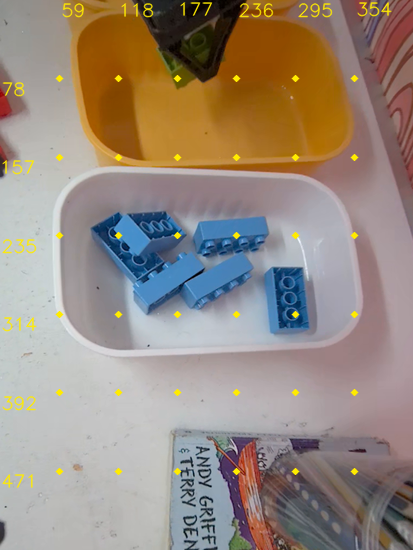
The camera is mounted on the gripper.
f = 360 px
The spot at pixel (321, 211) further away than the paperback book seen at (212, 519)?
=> yes
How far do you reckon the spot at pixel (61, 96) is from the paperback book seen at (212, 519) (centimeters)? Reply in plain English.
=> I get 44.2 cm.
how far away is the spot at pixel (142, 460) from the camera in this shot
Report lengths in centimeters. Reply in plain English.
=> Around 30.2 cm.
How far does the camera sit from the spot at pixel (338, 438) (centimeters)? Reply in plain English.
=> 34.2 cm, roughly.
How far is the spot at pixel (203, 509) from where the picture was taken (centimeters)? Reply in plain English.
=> The depth is 27.5 cm.
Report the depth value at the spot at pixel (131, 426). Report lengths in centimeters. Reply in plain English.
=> Depth: 31.1 cm.
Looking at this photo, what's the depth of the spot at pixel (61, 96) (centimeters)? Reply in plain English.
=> Roughly 42.4 cm.
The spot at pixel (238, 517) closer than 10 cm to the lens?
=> no
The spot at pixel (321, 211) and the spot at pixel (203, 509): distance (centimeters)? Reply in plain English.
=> About 29.3 cm apart.
